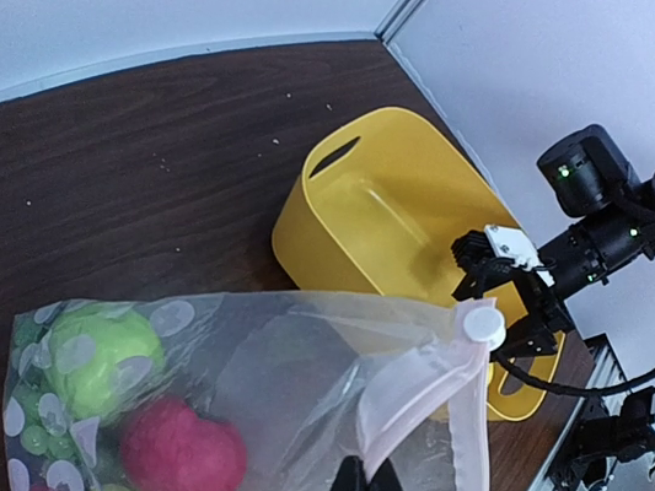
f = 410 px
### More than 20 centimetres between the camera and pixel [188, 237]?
Yes

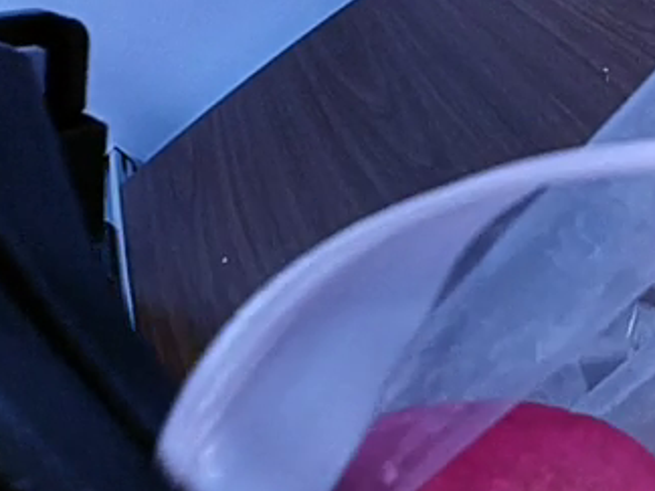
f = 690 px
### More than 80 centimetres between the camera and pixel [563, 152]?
No

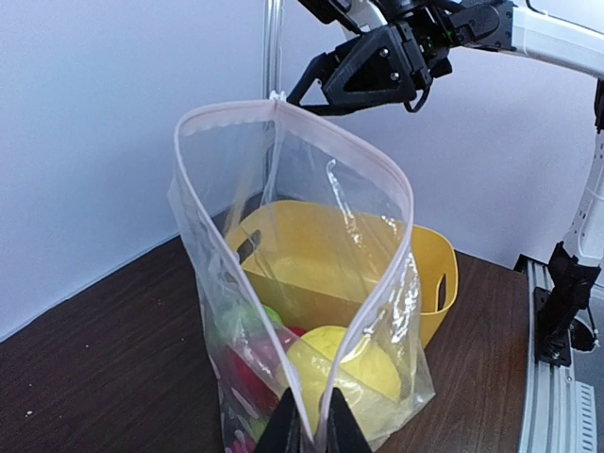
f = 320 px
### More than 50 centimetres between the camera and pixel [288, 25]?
Yes

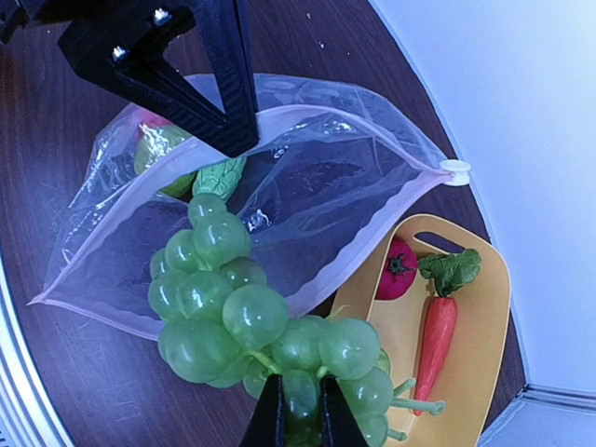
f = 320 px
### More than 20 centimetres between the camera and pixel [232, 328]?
No

